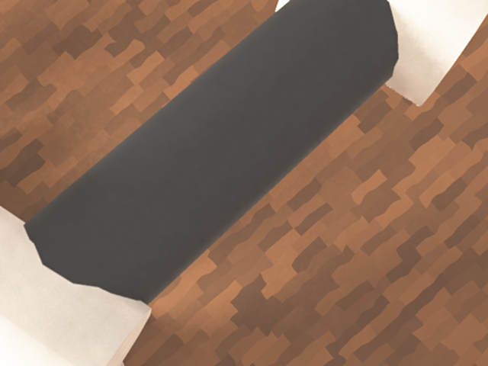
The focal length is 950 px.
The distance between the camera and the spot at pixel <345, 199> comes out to 88.0 cm.
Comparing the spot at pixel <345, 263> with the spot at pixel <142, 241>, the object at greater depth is the spot at pixel <345, 263>.
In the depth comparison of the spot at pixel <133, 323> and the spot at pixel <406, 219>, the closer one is the spot at pixel <133, 323>.
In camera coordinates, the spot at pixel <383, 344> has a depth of 86.4 cm.
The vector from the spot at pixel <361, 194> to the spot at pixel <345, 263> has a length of 6.6 cm.
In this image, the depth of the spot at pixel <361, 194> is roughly 88.1 cm.
